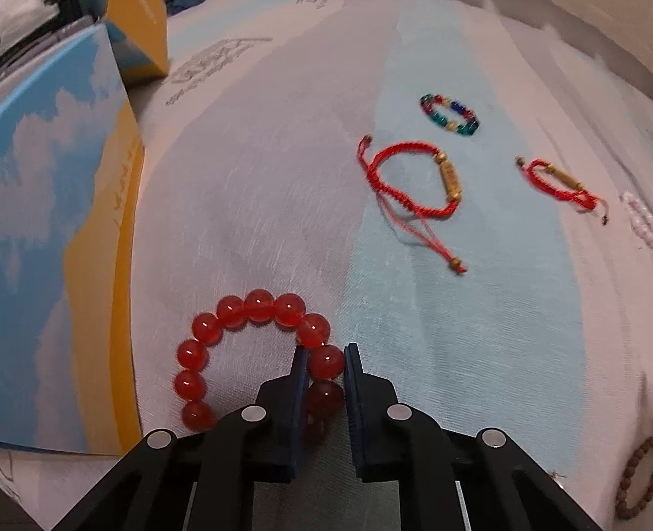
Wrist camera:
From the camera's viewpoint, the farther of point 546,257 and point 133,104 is point 133,104.
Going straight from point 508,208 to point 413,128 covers 10.0cm.
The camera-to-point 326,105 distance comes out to 23.7cm.
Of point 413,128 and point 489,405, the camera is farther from point 413,128.
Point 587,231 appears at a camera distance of 17.2cm.
